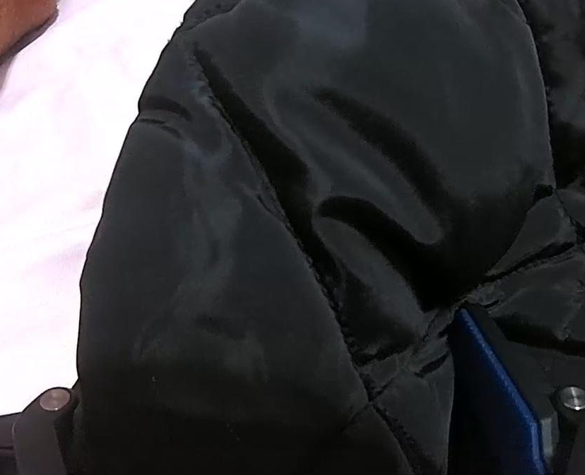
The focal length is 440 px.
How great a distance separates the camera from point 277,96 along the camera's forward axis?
3.54 inches

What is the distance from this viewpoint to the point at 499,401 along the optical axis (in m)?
0.08

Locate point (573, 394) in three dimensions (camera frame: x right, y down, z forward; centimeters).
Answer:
(5.5, 3.3, 7.0)

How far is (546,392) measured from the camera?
7.2 centimetres

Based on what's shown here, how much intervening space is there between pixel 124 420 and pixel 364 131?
7.8cm

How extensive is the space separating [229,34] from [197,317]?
0.06 metres

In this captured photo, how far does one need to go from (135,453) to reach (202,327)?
0.03 metres

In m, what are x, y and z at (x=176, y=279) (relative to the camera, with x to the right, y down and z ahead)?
(-0.021, 0.008, 0.078)

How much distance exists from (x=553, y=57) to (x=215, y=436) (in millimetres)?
141

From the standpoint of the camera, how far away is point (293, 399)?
0.07 m

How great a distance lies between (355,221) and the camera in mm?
92

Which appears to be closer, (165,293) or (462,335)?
(165,293)

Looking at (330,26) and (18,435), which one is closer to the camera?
(18,435)

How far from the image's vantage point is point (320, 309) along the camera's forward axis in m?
0.08

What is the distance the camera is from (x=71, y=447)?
0.07 m

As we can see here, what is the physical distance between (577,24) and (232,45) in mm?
114

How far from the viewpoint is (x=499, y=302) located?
4.59 inches

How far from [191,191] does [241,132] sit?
0.057 ft

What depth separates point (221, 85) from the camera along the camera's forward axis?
0.09 metres

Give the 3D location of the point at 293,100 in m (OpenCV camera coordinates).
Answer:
(0.000, -0.029, 0.091)
